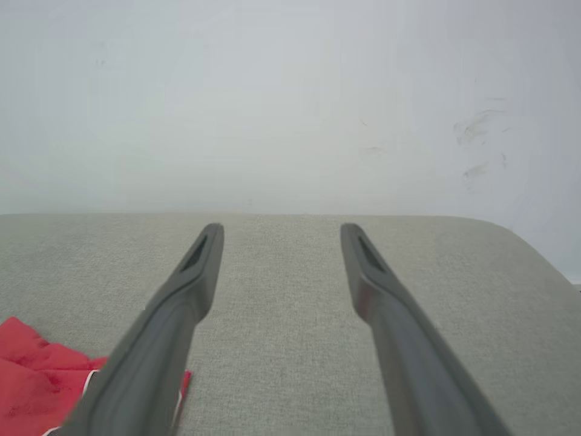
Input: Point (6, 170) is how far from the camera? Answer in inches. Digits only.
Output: 27.3
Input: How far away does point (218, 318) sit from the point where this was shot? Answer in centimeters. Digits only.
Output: 30.6
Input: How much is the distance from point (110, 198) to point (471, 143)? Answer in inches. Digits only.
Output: 32.2
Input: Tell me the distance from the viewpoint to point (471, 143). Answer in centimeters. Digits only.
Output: 59.6
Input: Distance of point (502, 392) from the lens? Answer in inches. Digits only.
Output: 9.6
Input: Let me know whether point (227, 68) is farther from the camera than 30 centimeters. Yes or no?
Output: Yes
